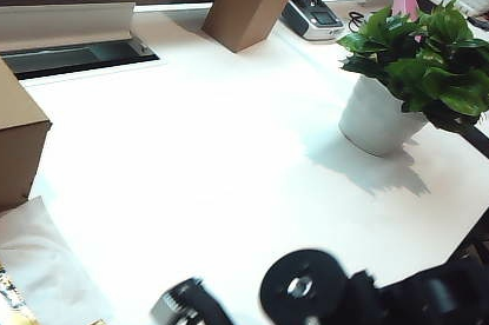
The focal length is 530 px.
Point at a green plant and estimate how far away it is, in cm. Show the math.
Location: (448, 75)
Opposite edges: (405, 111), (467, 24)
Apparent size = sqrt((467 - 405)^2 + (111 - 24)^2) = 107 px
True size ≈ 17.4 cm
Depth = focal length * true size / apparent size = 530 * 17.4 / 107 = 86.2 cm
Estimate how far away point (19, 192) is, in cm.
48.1
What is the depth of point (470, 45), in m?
0.868
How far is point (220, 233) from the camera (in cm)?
68.4
